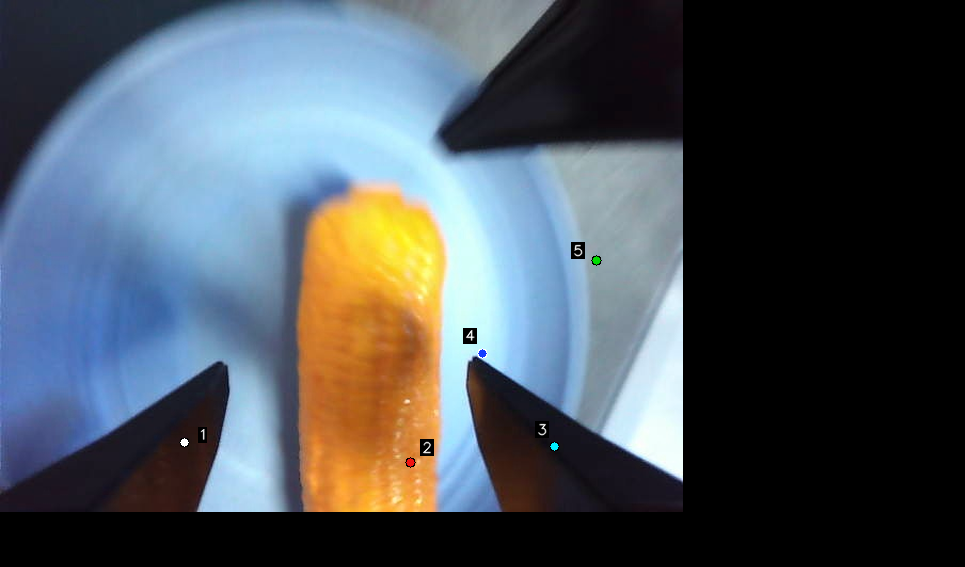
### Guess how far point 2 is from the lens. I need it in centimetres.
I'd estimate 17.1 cm.

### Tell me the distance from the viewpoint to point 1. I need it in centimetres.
It's roughly 9.6 cm from the lens.

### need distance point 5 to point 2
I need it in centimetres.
Straight line: 22.5 cm.

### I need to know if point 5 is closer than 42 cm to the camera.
yes

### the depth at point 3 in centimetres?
Estimated at 8.0 cm.

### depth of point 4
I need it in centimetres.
Roughly 26.2 cm from the viewpoint.

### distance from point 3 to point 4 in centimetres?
roughly 18.7 cm

